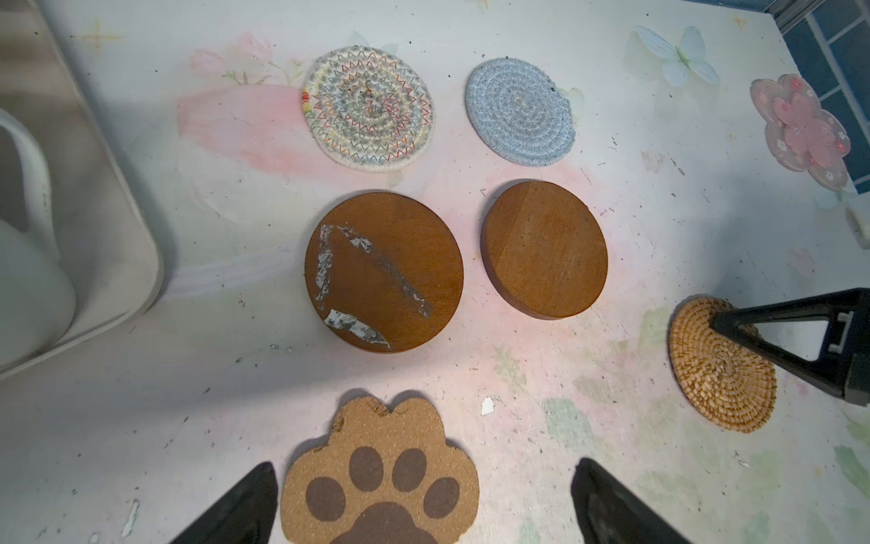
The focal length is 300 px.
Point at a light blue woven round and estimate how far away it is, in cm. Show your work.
Position in the image: (518, 108)
Endpoints: (480, 64), (557, 160)
Apparent span = √((557 − 480)² + (160 − 64)²) = 123 px
Actual span ≈ 10.9 cm
Depth = focal length × actual span / apparent span = 300 × 10.9 / 123 = 26.6 cm
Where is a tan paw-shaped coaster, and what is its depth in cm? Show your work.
Position in the image: (385, 486)
Endpoints: (289, 470), (476, 470)
Apparent span = 476 − 289 = 187 px
Actual span ≈ 11.4 cm
Depth = focal length × actual span / apparent span = 300 × 11.4 / 187 = 18.3 cm
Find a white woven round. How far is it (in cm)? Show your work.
Position in the image: (367, 100)
Endpoints: (306, 82), (430, 137)
Apparent span = √((430 − 306)² + (137 − 82)²) = 136 px
Actual span ≈ 10.2 cm
Depth = focal length × actual span / apparent span = 300 × 10.2 / 136 = 22.5 cm
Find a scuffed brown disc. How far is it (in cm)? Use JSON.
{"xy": [726, 378], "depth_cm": 26.3}
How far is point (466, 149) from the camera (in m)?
0.26
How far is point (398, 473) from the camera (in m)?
0.19
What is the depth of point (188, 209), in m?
0.20
